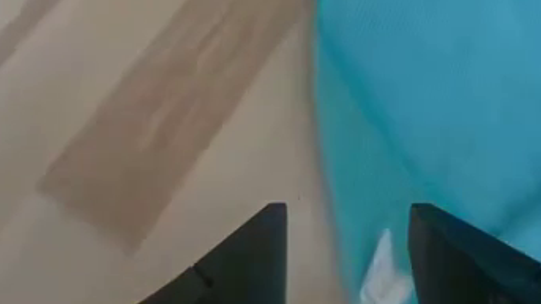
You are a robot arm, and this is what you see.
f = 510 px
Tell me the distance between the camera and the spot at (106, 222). 0.202 metres.
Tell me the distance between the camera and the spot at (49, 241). 0.199 metres.
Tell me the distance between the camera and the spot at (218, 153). 0.211 metres.
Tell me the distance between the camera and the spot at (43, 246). 0.198 metres.
